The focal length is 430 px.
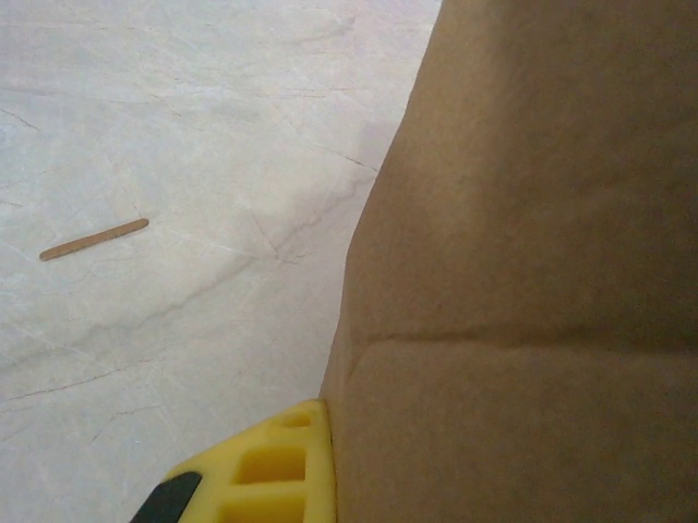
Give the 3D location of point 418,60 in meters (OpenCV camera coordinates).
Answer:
(0.048, -0.129, 0.272)

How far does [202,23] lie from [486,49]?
0.836ft

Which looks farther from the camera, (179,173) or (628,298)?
(179,173)

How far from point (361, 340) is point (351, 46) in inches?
9.57

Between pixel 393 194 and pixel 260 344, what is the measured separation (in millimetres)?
91

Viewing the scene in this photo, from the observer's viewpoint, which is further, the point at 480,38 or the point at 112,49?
the point at 112,49

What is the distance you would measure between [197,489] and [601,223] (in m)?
0.062

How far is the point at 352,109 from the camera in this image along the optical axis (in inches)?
9.22

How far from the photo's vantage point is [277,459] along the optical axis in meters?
0.071

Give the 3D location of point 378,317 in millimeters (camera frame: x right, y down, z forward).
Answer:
(6, 10, 77)

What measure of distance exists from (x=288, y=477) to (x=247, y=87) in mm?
211

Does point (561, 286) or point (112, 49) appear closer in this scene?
point (561, 286)

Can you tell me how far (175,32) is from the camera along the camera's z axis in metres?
0.252

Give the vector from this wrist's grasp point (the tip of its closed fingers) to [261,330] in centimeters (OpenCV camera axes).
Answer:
(-3.0, -1.1, 6.3)

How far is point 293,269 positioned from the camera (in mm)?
172

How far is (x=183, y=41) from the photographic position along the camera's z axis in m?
0.248

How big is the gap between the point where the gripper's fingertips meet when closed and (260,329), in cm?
7.1

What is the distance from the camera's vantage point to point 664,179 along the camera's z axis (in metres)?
0.043

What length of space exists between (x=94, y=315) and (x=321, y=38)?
21.4cm

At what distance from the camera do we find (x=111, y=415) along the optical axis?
0.133 m

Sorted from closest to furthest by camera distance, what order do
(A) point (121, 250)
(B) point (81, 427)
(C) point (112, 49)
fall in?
(B) point (81, 427), (A) point (121, 250), (C) point (112, 49)

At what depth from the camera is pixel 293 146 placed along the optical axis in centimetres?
21.1

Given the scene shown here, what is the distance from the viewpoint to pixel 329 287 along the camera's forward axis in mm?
170

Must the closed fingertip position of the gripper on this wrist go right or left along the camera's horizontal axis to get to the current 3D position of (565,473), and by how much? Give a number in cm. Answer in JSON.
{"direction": "right", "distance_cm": 2.2}

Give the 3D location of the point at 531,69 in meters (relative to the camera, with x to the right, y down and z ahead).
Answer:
(0.024, -0.025, 0.054)

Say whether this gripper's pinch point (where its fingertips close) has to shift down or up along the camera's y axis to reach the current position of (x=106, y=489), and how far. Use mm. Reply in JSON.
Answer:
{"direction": "down", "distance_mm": 30}

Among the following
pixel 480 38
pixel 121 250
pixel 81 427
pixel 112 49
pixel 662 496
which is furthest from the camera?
pixel 112 49
